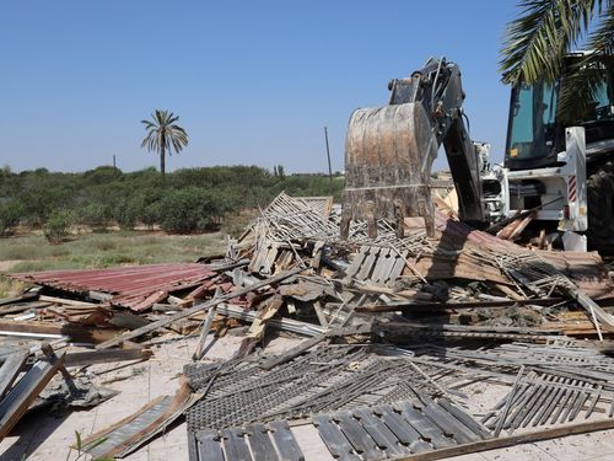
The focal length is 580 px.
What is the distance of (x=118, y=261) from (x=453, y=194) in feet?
34.4

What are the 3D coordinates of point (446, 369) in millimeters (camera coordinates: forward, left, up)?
(5982, -1462, -1455)

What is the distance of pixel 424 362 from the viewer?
243 inches

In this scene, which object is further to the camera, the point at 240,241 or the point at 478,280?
the point at 240,241

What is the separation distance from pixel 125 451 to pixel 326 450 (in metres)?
1.58

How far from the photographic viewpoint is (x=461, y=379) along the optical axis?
5770 mm

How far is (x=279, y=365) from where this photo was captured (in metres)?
6.60

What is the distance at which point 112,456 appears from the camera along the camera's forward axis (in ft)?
15.0

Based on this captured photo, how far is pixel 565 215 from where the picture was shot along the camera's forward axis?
30.9 ft

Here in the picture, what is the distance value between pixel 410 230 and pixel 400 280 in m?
1.42

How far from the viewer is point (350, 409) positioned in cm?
520

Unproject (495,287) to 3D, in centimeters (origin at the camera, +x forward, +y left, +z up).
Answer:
(844, -280, -84)

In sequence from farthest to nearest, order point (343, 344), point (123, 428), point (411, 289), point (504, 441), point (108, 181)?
point (108, 181) → point (411, 289) → point (343, 344) → point (123, 428) → point (504, 441)

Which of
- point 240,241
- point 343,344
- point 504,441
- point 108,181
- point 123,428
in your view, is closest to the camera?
point 504,441

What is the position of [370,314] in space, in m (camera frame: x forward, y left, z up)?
(7.83, -0.86, -1.14)

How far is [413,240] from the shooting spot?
9.59m

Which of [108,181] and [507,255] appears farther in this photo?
[108,181]

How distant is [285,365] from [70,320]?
4316mm

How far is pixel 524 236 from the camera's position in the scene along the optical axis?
10632 millimetres

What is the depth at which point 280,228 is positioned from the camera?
37.8 ft

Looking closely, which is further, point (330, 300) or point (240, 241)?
point (240, 241)

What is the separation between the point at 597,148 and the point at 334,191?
3327 cm

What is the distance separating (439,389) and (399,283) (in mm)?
3312
